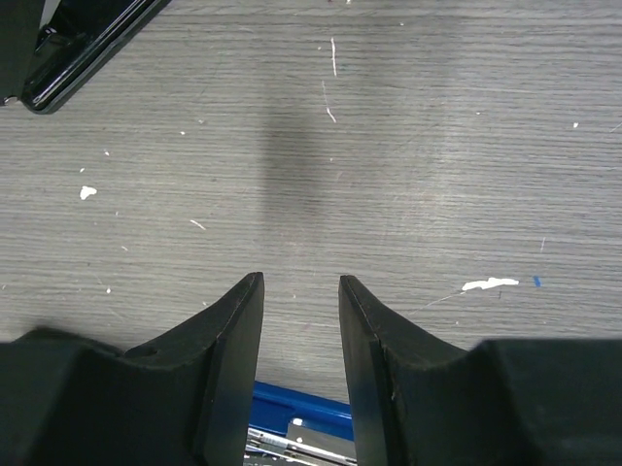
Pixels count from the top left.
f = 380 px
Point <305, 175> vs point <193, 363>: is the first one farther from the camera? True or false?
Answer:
true
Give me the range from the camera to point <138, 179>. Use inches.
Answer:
I'd say 8.3 in.
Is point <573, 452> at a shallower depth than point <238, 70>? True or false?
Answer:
true
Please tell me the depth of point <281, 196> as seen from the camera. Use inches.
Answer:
That's 8.2 in.
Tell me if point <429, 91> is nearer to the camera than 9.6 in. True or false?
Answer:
true
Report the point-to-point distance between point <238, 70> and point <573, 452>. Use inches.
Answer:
It comes to 7.6 in.
